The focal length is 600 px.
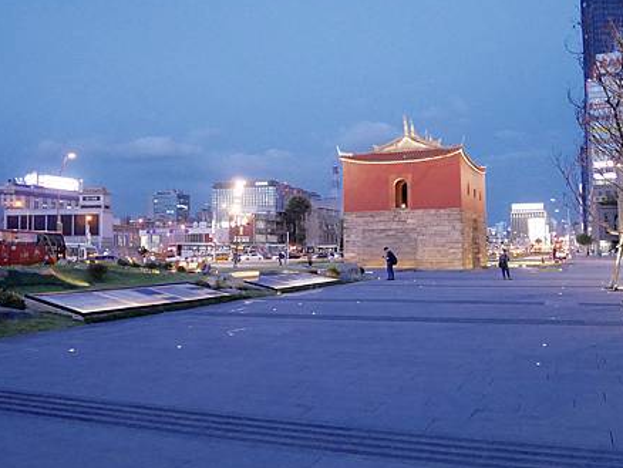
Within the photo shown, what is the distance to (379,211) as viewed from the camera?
47.7 metres

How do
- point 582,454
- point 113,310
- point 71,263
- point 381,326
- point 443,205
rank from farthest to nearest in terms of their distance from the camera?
point 443,205 > point 71,263 > point 113,310 > point 381,326 > point 582,454

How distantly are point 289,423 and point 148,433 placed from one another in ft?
4.93

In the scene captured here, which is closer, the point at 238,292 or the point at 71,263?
the point at 238,292

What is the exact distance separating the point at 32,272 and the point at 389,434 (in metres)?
20.3

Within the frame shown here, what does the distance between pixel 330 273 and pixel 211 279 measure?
30.7 ft

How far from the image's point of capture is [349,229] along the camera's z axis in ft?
160

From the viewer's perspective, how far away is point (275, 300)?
2309 centimetres

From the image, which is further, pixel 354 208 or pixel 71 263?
pixel 354 208

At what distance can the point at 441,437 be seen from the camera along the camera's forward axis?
593 cm

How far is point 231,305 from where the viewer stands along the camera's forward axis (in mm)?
21998

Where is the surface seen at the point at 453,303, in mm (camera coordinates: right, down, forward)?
(4820, 2365, 20156)

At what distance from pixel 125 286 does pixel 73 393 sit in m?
14.7

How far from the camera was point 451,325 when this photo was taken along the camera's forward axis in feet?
48.2

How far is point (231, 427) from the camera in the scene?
21.8 feet

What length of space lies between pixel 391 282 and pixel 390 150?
1900cm

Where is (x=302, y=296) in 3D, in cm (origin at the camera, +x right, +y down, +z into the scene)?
(-36, 259, 2503)

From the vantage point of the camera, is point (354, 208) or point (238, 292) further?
point (354, 208)

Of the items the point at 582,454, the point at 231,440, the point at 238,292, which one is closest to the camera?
the point at 582,454

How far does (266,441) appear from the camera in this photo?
20.2 ft

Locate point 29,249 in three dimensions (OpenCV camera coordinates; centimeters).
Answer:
(-1693, 91, 3734)

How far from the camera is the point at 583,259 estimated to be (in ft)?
233

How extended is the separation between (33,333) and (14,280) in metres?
7.85
